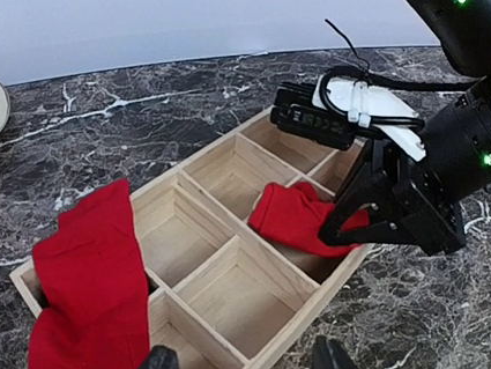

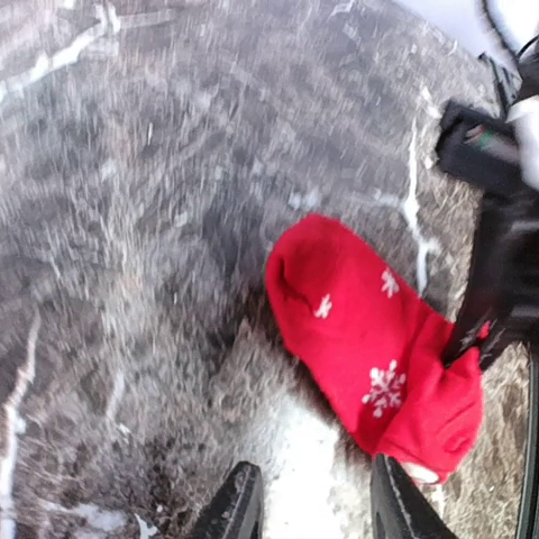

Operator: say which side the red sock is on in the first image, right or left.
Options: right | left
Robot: left
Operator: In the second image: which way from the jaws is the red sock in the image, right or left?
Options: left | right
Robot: right
